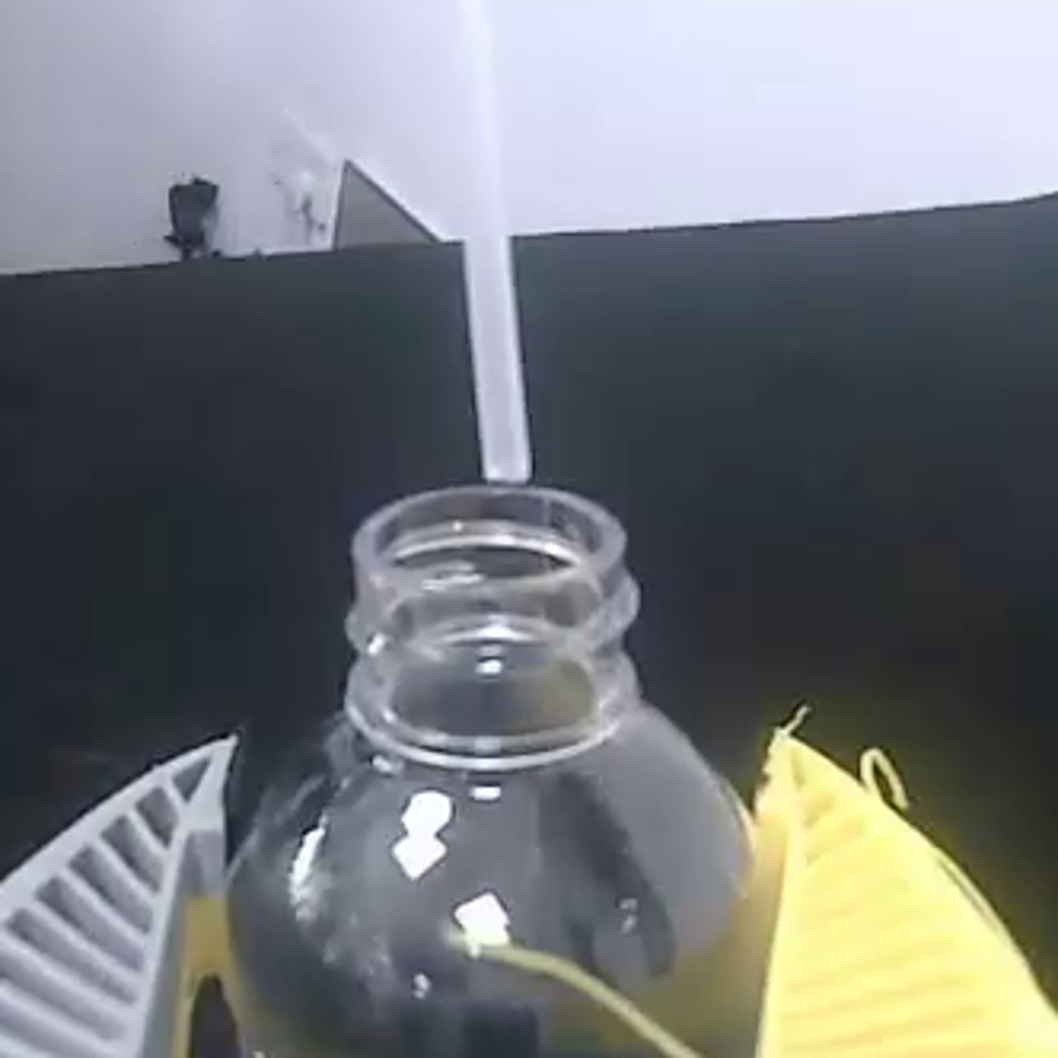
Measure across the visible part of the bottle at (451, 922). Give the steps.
Real size ≈ 4.2 cm
Endpoints: (227, 922), (769, 922)
Apparent size = 769 - 227 = 542 px
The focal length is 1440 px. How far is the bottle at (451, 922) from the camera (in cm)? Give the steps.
Distance = focal length * real size / apparent size = 1440 * 4.2 / 542 = 11.2 cm
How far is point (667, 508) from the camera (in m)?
0.447
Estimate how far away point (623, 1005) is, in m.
0.104
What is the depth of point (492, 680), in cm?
10.5
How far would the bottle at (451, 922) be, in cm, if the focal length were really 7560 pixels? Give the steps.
Distance = focal length * real size / apparent size = 7560 * 4.2 / 542 = 58.6 cm
